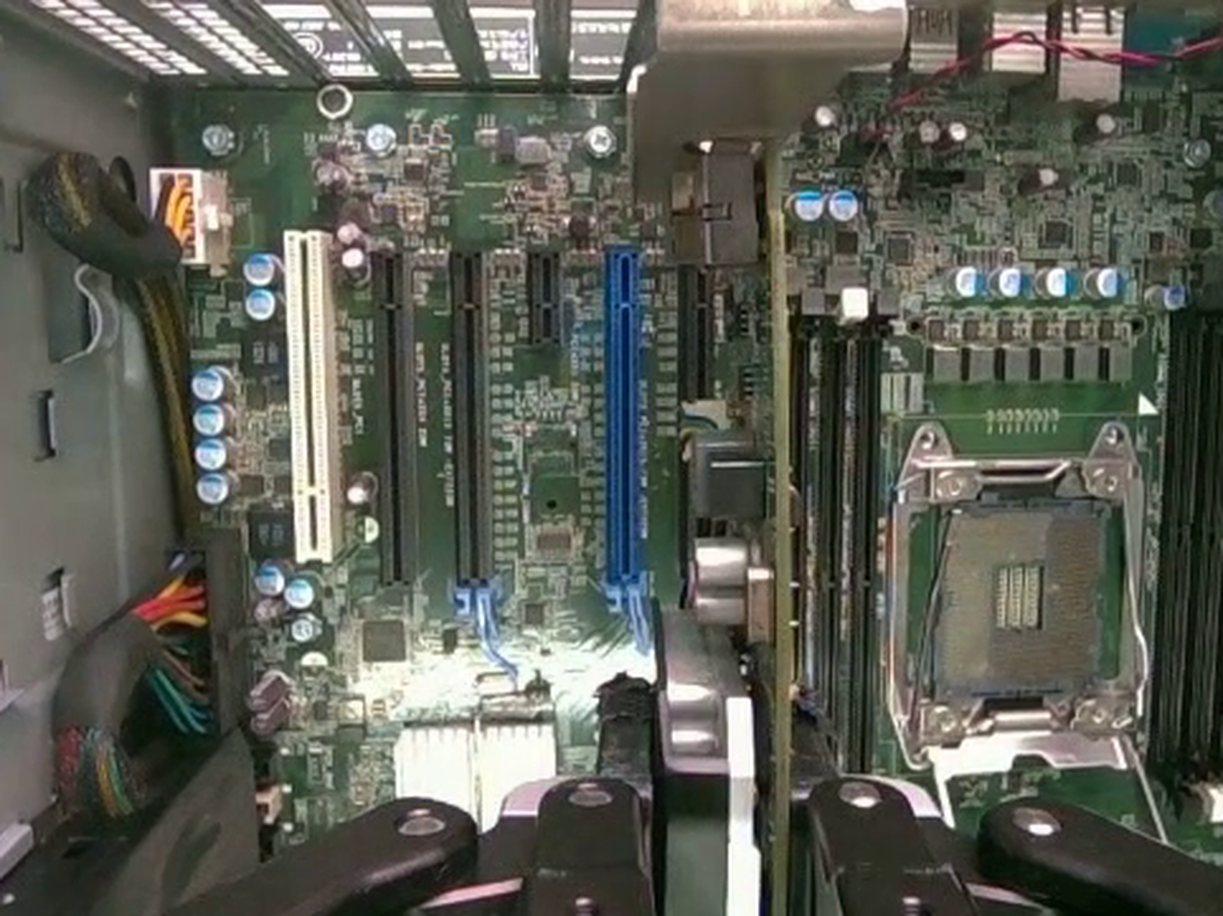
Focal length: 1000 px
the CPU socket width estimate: 8 centimetres
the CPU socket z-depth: 29 centimetres
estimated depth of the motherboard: 27 centimetres
